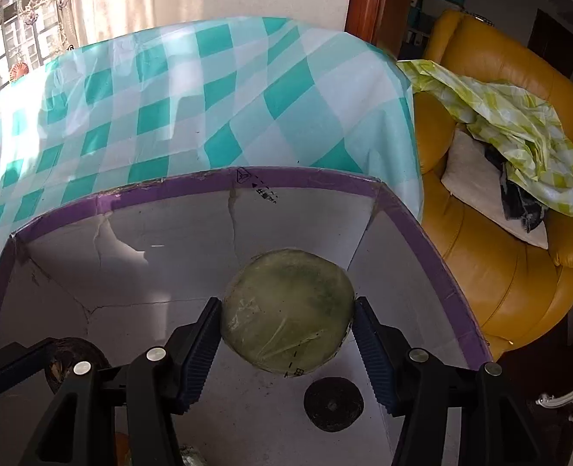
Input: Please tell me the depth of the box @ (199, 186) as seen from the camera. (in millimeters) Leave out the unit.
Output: 139
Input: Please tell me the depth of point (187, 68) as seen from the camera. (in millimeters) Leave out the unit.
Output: 345
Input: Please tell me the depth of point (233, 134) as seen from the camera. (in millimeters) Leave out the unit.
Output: 278
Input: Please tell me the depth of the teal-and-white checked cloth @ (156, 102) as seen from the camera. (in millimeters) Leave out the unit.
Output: 347
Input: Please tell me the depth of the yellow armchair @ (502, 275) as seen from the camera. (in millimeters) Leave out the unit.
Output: 525
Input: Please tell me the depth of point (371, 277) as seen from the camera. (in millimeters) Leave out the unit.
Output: 174
